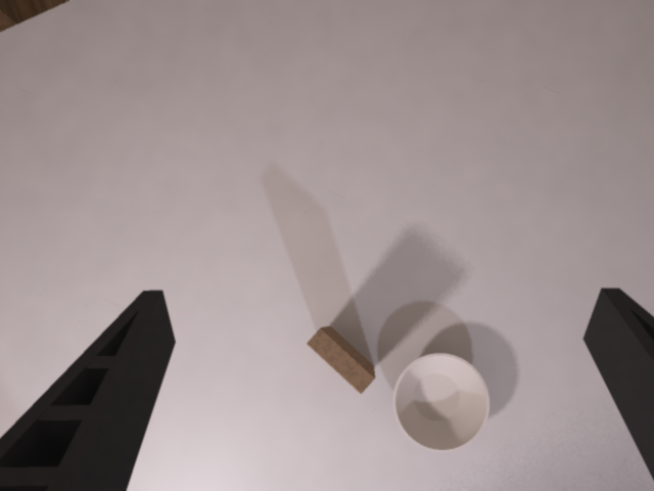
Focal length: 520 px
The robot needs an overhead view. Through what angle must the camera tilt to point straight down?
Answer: approximately 9 deg
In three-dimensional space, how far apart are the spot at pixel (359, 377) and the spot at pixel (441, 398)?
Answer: approximately 14.5 cm
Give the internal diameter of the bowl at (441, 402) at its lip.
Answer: approximately 9.1 cm
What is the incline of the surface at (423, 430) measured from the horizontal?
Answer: approximately 52 deg
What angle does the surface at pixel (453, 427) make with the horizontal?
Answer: approximately 49 deg
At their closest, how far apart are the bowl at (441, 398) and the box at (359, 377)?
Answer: approximately 2.5 cm
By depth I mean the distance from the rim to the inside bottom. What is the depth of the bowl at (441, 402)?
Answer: approximately 3.6 cm
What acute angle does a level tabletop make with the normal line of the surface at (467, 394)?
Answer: approximately 42 deg
